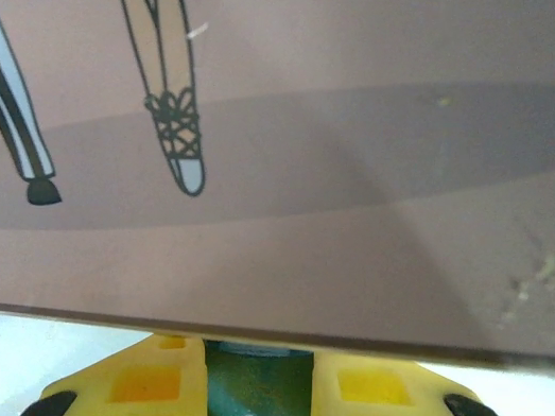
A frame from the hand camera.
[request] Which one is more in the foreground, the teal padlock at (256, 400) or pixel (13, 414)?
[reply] the teal padlock at (256, 400)
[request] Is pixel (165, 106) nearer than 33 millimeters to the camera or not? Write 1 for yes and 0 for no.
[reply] 0
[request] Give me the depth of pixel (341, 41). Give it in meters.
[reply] 0.040 meters
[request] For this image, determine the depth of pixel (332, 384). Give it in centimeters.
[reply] 7.0 centimeters
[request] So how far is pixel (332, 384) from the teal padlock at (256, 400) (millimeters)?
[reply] 23 millimeters
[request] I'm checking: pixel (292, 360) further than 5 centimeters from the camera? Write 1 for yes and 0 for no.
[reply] 1
